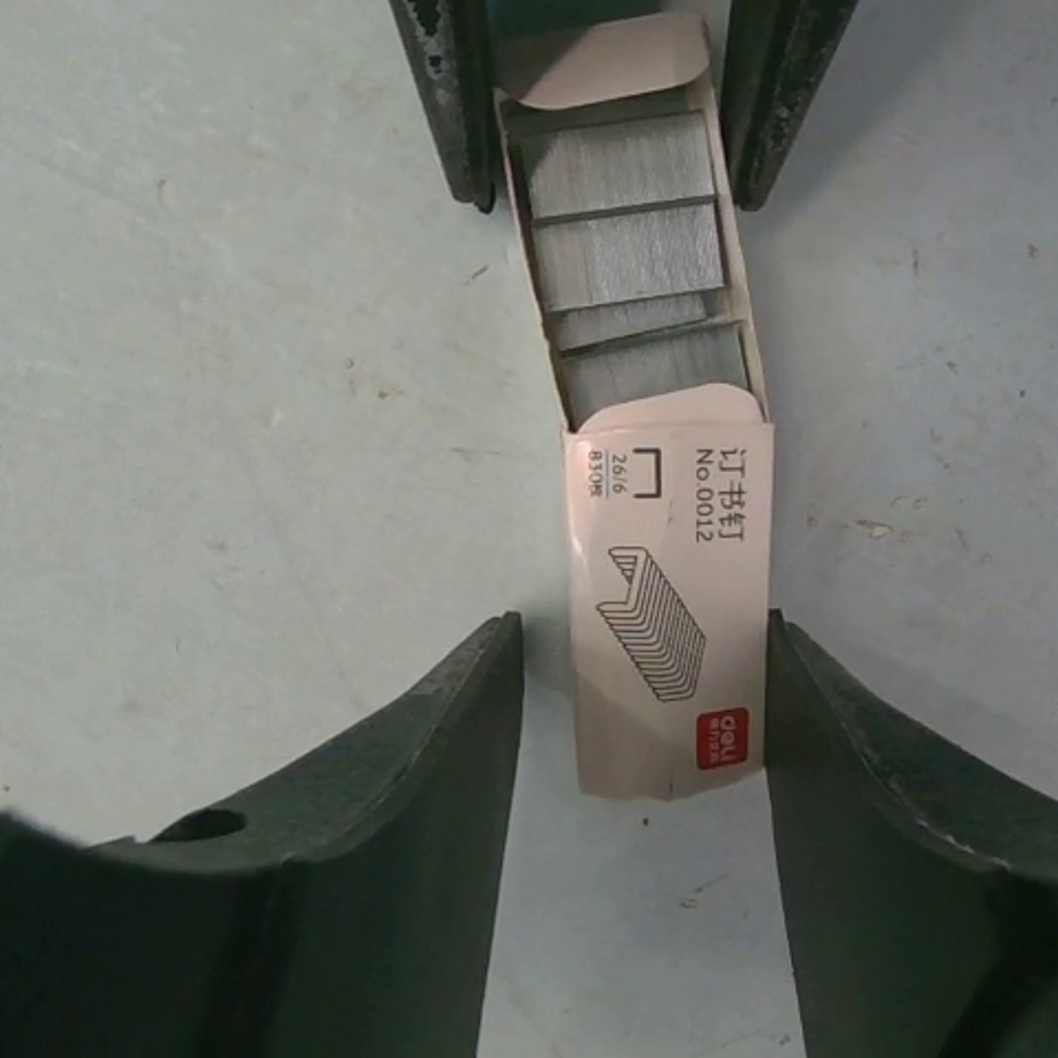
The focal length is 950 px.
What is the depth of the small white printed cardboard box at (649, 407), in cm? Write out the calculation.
Physical size ≈ 2.7 cm
Edges: (565, 418), (761, 394)
Size in the image = √((761 − 565)² + (418 − 394)²) = 197 px
Depth = focal length × physical size ÷ size in the image = 950 × 2.7 ÷ 197 = 13.0 cm
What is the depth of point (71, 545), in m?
0.14
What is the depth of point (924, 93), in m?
0.14
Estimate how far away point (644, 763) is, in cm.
13.7
